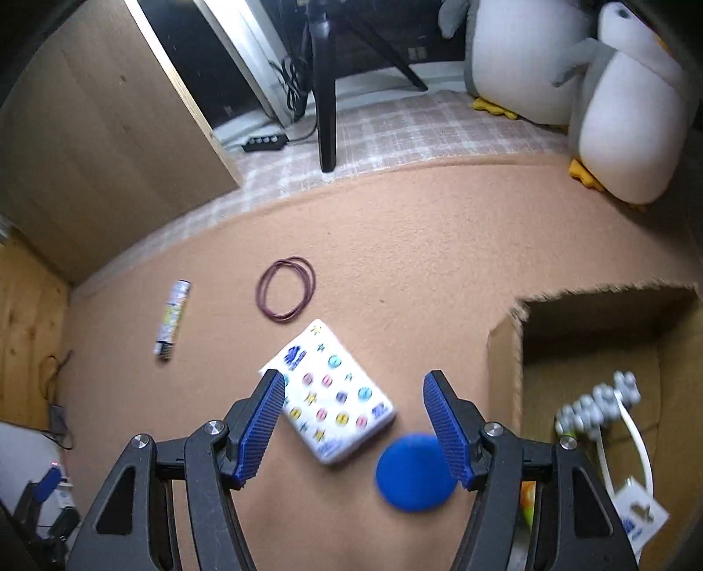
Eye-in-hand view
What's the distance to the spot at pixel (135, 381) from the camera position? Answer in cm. 23.5 cm.
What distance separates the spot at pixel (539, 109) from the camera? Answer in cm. 17.9 cm.
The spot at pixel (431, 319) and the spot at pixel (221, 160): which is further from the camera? The spot at pixel (221, 160).
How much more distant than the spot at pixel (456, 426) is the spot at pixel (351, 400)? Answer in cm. 6.4 cm.
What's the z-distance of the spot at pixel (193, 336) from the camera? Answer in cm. 22.5 cm.
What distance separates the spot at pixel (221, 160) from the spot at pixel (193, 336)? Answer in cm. 19.0 cm.
